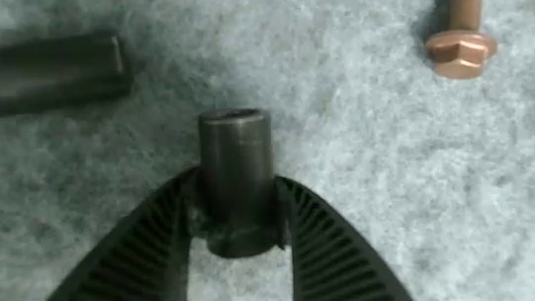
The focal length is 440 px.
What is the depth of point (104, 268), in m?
0.084
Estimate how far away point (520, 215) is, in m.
0.146
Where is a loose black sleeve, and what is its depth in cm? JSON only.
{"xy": [50, 71], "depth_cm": 11.3}
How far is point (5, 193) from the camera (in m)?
0.117
